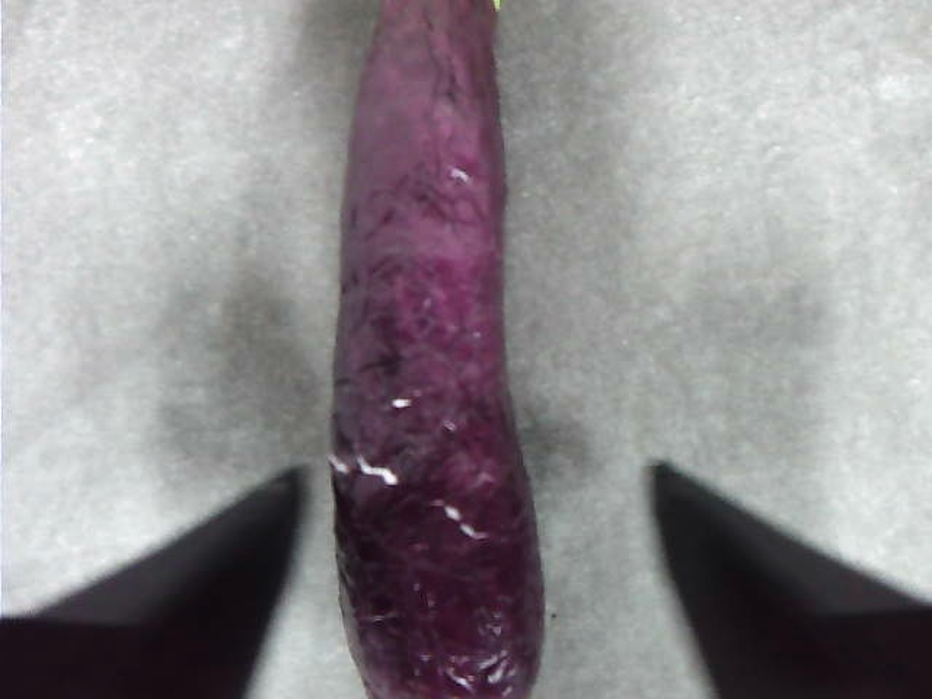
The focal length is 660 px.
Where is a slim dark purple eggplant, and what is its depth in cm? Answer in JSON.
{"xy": [441, 589], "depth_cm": 11.5}
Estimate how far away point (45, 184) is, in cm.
16.9
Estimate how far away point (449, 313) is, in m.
0.124
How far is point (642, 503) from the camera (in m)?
0.155
